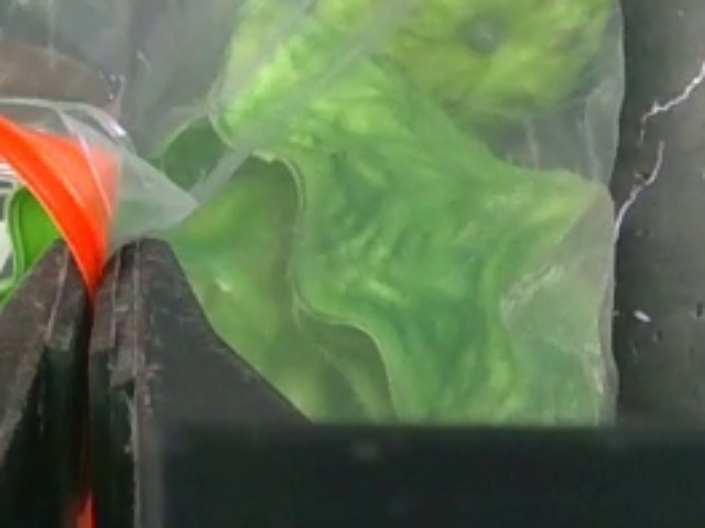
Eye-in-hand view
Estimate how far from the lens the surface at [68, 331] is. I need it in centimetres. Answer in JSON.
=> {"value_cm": 11.7}
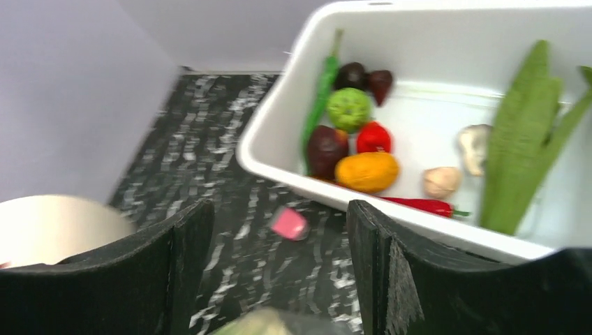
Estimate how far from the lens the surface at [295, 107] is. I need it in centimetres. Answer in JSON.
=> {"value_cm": 48.6}
